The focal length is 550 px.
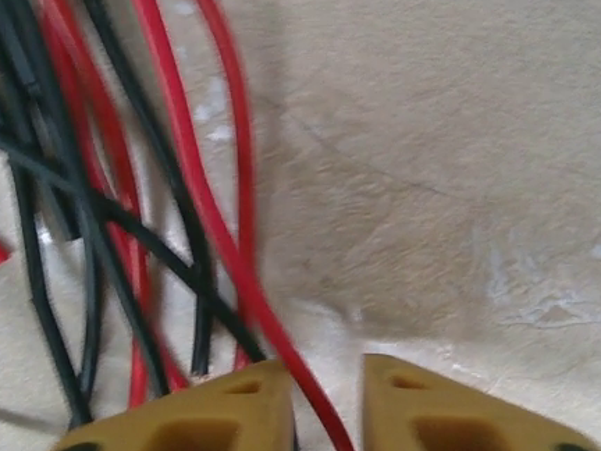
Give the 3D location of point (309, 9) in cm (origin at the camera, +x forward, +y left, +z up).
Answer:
(8.3, -0.1, 3.4)

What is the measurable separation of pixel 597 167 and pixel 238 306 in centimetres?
6.7

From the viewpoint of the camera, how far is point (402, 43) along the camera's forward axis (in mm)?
84

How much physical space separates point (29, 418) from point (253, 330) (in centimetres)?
5.6

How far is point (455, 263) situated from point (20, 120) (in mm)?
79

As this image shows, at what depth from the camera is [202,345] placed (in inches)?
4.20

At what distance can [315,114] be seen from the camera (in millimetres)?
90

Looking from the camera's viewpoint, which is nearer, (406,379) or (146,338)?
(406,379)

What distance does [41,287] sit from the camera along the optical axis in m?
0.106

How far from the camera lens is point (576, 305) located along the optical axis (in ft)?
0.323

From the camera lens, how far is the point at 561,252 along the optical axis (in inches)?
3.73

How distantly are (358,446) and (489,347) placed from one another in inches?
1.36

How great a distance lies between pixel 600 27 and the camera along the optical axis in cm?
8.0

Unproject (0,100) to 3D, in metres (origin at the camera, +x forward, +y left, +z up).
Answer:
(0.093, 0.051, 0.021)

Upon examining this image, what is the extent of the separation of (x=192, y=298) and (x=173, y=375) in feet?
0.057

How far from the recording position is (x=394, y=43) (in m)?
0.084

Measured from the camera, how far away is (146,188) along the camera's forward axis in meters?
0.098

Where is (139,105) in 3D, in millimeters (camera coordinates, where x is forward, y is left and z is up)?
(90, 26, 20)

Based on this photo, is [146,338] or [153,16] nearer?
[153,16]

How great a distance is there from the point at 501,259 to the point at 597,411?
39 mm
